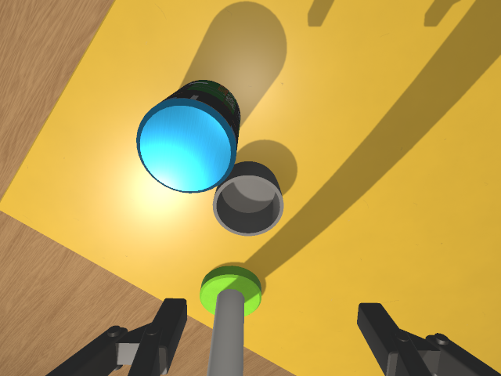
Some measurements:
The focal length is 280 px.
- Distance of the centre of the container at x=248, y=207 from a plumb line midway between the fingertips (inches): 2
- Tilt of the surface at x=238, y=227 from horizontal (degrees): 88
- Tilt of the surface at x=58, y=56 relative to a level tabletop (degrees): 0
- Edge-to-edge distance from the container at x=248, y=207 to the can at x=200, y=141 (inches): 1
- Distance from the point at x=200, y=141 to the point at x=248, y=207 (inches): 6
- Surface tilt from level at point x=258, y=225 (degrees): 89
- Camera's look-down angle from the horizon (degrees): 62
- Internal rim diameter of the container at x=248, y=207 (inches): 3
